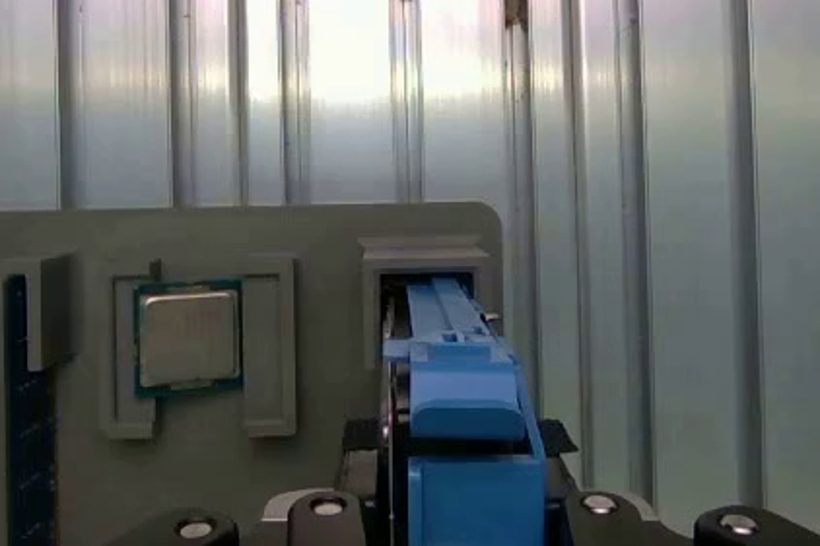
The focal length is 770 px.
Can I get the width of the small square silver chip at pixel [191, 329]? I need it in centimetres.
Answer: 3.2
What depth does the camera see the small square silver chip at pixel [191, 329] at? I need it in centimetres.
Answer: 25.6
